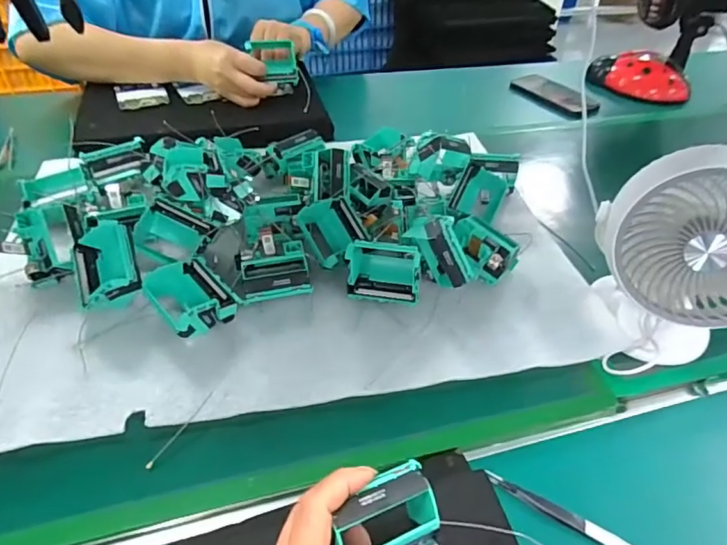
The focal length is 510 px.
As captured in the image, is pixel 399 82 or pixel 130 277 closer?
pixel 130 277

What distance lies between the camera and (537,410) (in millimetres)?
403

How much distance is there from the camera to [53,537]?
0.356 m

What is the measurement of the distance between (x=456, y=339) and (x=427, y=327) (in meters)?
0.029

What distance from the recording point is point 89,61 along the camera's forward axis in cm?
74.9

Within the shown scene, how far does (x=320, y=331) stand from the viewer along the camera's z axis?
47.7cm

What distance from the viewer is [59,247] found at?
503 mm

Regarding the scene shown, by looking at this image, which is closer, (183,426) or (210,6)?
(183,426)

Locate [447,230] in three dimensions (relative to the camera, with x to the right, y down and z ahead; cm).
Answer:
(7.8, -3.9, 46.5)

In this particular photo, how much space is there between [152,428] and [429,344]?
24.0 cm

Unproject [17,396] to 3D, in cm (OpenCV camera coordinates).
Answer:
(-27.1, 9.8, 41.0)

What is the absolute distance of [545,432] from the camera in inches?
15.68

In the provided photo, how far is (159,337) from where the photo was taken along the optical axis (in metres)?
0.473

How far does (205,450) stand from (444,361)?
0.209m

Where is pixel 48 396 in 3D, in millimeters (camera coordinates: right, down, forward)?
(-251, 99, 416)

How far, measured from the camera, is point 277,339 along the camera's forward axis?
0.472 metres

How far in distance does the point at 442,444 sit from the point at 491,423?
1.70 inches

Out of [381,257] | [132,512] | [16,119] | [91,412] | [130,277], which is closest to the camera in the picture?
[132,512]

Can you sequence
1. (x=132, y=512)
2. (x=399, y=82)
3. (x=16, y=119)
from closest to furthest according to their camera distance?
(x=132, y=512) < (x=16, y=119) < (x=399, y=82)

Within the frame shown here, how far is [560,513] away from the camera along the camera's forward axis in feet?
1.240

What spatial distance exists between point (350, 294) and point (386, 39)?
115.8 centimetres

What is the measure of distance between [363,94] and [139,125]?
462mm

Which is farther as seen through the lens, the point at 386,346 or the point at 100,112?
the point at 100,112
